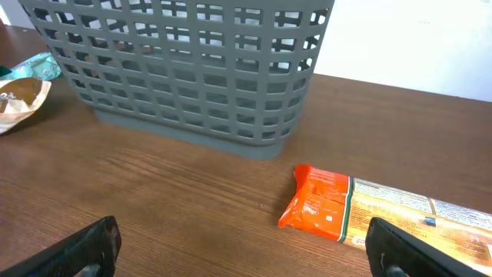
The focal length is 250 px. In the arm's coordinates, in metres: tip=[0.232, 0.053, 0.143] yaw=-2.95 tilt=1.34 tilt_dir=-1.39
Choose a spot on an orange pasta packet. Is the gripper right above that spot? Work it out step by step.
Orange pasta packet: pixel (335, 204)
Spot straight below the gripper: below the image
Offset right in the image ~ 0.098 m
Offset up in the image ~ 0.108 m
Image right, in the arm's axes = (cos(yaw), sin(yaw)) = (cos(-2.95), sin(-2.95)) = (-0.982, -0.190)
Image up, in the arm's axes = (-sin(yaw), cos(yaw)) = (0.190, -0.982)
Move = offset right * image right + offset up * image up = 0.098 * (-0.982, -0.190) + 0.108 * (0.190, -0.982) = (-0.076, -0.125) m
Goal = tip + move = (0.232, 0.053) + (-0.076, -0.125) = (0.156, -0.072) m
Length of the move = sqrt((-0.076)**2 + (-0.125)**2) = 0.146 m
Lined up (within 0.02 m)? 0.146 >= 0.02, so no
